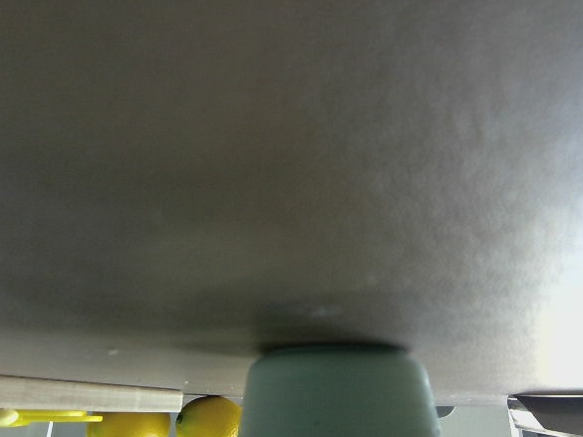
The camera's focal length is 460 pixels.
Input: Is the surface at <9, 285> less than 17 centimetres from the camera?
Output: Yep.
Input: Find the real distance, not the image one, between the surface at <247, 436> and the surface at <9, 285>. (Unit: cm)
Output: Around 8.1 centimetres.
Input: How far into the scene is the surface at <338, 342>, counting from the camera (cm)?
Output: It's 13.0 centimetres away.
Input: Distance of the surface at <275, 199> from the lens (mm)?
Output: Around 45 millimetres.
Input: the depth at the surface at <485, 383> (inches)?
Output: Approximately 10.9 inches.
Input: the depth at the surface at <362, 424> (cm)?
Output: Somewhere near 11.9 centimetres.
